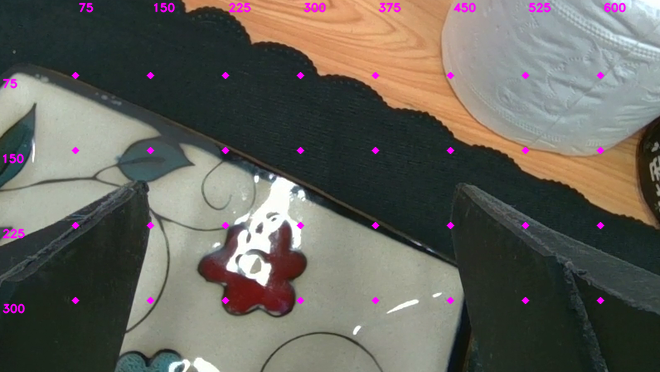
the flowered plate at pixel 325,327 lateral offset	right by 9 mm
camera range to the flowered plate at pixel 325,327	196 mm
